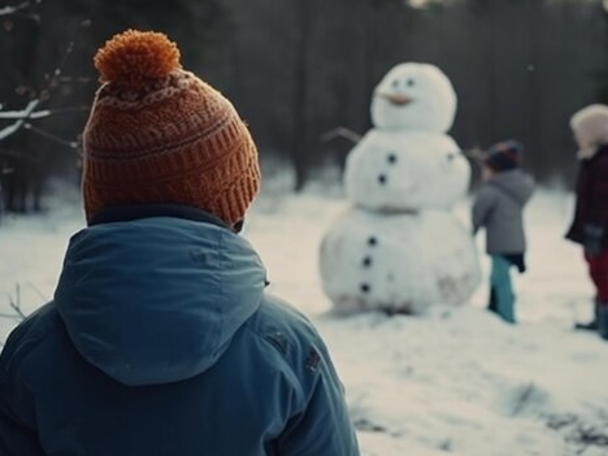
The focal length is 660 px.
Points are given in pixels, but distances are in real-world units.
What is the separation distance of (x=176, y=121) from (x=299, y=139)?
17.0 meters

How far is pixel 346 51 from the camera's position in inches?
868

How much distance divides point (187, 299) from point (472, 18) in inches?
1004

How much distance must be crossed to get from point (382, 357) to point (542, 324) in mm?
1965

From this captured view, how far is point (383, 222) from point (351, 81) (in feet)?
58.8

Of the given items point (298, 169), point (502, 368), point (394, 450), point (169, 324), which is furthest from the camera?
point (298, 169)

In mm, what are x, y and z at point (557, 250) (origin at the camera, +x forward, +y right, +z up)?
(10756, 4236, -369)

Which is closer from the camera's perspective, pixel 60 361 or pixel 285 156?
pixel 60 361

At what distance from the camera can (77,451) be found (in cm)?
120

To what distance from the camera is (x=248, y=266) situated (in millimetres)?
1213

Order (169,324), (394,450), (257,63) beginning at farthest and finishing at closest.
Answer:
(257,63)
(394,450)
(169,324)

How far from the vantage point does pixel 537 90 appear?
24.3 m

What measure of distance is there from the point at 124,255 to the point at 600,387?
369 centimetres

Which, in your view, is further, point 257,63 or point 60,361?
point 257,63

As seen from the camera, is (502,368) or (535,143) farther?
(535,143)

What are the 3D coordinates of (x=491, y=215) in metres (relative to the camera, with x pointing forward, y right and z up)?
(5.81, 1.68, 0.12)

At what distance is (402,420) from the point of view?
336cm

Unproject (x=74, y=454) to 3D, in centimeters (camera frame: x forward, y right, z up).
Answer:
(121, -41, -41)

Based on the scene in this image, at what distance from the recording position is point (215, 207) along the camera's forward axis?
1.36m

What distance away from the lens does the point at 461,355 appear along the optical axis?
15.3 ft

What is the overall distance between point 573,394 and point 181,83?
3371mm

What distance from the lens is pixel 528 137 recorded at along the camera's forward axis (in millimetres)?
24083

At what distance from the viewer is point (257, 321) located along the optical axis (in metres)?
1.25
